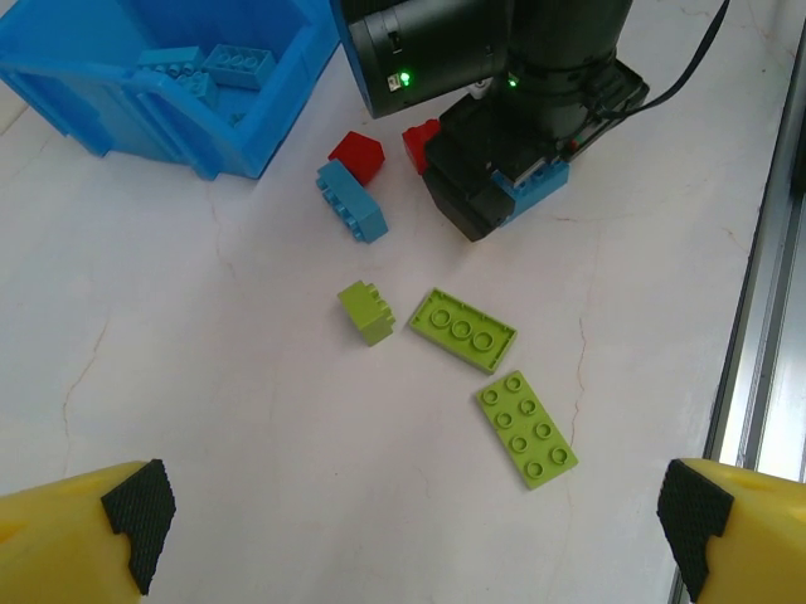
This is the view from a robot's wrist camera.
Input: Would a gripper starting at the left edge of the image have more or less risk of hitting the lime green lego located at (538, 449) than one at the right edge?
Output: less
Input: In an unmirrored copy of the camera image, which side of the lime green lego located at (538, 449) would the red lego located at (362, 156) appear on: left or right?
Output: left
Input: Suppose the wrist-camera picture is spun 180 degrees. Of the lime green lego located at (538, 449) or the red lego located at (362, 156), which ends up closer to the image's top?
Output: the lime green lego
